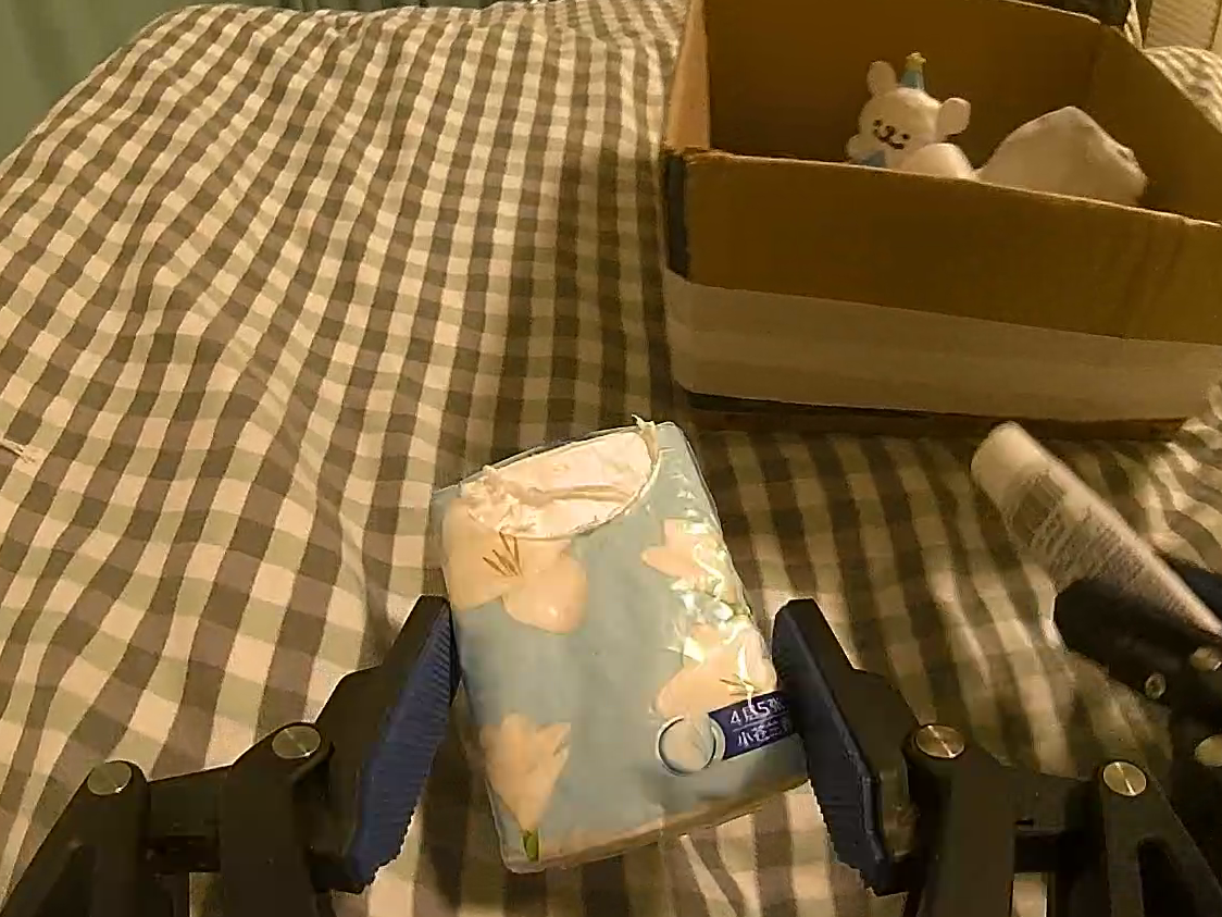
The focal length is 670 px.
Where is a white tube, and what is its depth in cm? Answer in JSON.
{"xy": [1060, 524], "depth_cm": 14.0}
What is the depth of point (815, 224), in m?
0.161
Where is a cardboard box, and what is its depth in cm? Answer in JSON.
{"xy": [824, 284], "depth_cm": 17.6}
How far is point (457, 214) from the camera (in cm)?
29.1
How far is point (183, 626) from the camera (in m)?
0.124
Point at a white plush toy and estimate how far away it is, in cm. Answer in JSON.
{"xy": [902, 126], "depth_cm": 26.5}
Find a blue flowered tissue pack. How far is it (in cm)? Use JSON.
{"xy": [625, 696], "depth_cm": 9.8}
